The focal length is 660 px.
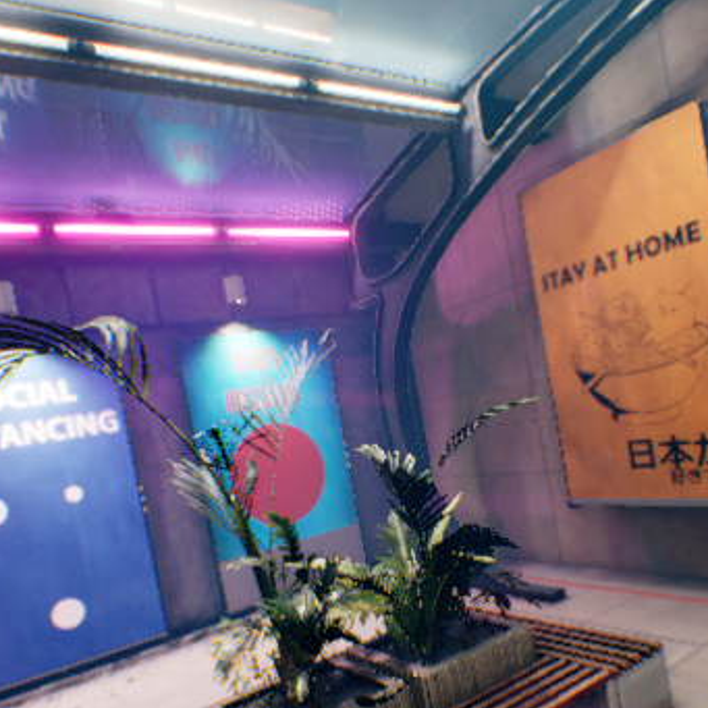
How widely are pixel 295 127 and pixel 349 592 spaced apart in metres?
21.9

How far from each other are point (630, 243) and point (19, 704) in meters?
9.66

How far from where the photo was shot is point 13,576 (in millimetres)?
8833

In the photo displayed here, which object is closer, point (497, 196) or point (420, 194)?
point (497, 196)

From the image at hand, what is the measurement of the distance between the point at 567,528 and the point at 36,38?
893 cm

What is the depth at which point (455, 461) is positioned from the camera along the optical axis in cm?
1220

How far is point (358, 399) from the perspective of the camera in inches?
483

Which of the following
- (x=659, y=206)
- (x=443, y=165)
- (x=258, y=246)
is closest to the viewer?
(x=659, y=206)

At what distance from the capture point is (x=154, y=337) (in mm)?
10586

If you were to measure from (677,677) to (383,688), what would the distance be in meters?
2.94

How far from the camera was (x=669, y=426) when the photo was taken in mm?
7548

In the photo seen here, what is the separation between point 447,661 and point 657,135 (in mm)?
6104

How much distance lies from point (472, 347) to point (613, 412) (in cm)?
369

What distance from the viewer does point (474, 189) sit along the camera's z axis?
9010mm

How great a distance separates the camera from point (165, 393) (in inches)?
413

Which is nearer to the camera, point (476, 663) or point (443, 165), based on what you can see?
point (476, 663)

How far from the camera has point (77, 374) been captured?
9774mm

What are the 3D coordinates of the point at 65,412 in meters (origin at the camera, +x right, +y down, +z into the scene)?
(-3.98, 0.87, 9.59)

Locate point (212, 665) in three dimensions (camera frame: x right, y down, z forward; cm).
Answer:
(-187, 417, 855)

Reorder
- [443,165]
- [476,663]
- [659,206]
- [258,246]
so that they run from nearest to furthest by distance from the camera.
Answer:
[476,663], [659,206], [258,246], [443,165]

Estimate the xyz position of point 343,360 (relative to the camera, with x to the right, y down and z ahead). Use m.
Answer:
(-0.15, 0.18, 12.26)

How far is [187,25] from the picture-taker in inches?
758

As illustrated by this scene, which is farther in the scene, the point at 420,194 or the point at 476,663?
the point at 420,194
